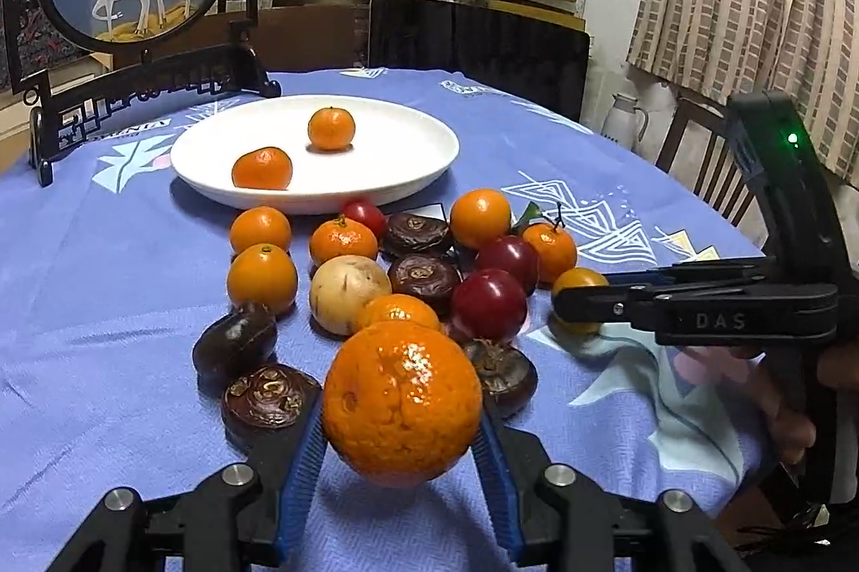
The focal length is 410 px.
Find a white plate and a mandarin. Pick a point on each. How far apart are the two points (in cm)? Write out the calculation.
White plate: pixel (401, 149), depth ≈ 38.4 cm
Mandarin: pixel (401, 395), depth ≈ 9.1 cm
Difference across the image ≈ 17.0 cm
Depth difference = 38.4 - 9.1 = 29.3 cm
Distance = √(difference across the image² + depth difference²) = √(17.0² + 29.3²) = 33.9 cm
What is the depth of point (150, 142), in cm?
40.7
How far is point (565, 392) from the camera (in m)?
0.179
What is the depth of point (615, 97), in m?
1.290
